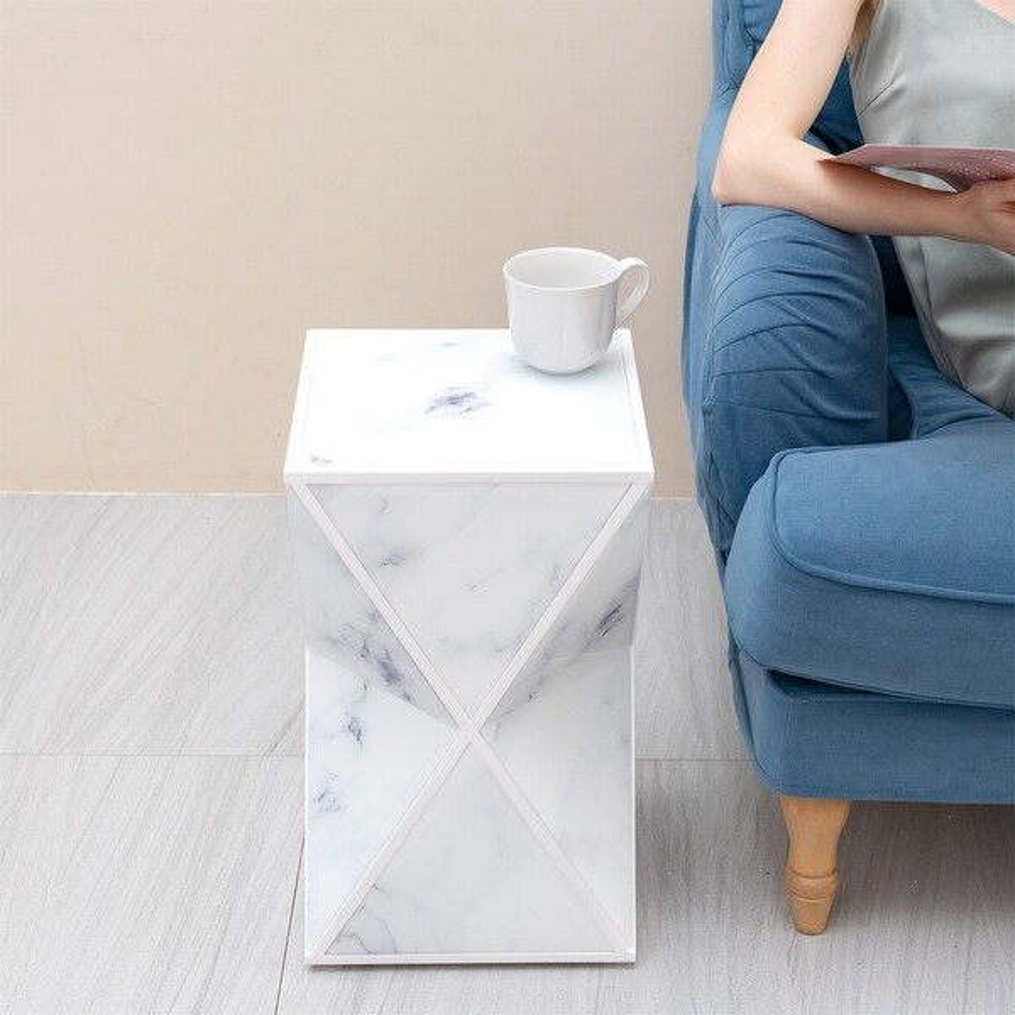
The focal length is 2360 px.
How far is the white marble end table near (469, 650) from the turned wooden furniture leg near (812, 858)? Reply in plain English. Somewhere around 36 centimetres.
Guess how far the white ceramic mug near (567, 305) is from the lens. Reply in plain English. Maybe 196 centimetres.
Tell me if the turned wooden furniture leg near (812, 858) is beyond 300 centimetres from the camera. Nope
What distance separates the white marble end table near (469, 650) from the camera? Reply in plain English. About 194 centimetres from the camera.
